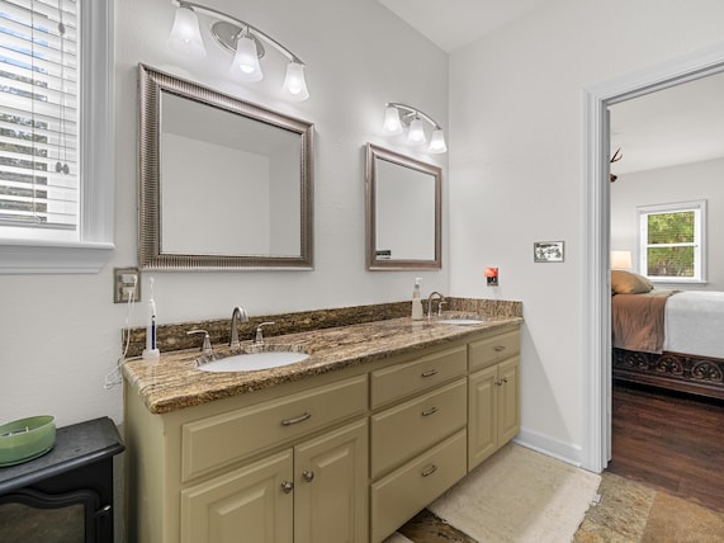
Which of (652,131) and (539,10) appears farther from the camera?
(652,131)

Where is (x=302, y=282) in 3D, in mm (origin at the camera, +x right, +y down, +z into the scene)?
(-309, 57, 1938)

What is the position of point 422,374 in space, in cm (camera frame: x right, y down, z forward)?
(27, 46, 164)

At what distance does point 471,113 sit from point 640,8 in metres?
1.06

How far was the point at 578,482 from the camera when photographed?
1.98 m

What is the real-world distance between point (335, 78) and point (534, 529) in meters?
2.47

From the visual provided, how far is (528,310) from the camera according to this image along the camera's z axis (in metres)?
2.40

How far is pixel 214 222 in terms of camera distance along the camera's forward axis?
5.31 feet

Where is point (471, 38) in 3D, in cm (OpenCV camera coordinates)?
(79, -169, 266)

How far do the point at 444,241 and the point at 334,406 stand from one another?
180 centimetres

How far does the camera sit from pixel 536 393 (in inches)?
93.1

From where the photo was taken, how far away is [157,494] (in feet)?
3.34

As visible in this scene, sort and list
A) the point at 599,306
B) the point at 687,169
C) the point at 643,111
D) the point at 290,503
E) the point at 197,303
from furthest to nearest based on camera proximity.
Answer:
the point at 687,169 → the point at 643,111 → the point at 599,306 → the point at 197,303 → the point at 290,503

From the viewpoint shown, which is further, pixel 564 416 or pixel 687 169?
pixel 687 169

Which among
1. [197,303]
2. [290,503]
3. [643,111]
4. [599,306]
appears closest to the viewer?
[290,503]

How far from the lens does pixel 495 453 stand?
2285 millimetres

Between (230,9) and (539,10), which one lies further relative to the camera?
(539,10)

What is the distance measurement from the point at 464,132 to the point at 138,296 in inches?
93.4

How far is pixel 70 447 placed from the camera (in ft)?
3.63

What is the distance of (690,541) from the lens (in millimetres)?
1536

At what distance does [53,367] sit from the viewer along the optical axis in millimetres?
1257

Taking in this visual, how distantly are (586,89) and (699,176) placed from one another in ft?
16.8

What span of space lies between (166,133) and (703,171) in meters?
7.21
